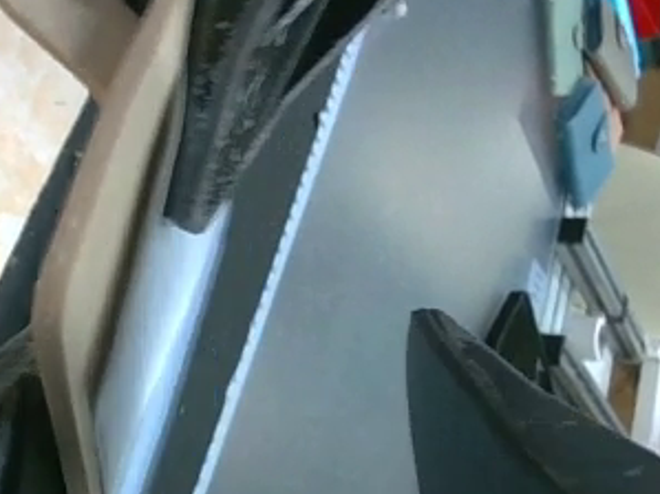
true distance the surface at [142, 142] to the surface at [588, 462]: 2.7 inches.
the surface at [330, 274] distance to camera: 22.6 inches.
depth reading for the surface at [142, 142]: 4.9 inches.
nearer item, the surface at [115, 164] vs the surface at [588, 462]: The surface at [588, 462].
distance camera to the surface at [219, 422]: 19.0 inches.
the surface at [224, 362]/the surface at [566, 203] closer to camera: The surface at [224, 362].
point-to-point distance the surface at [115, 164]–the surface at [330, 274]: 18.1 inches.
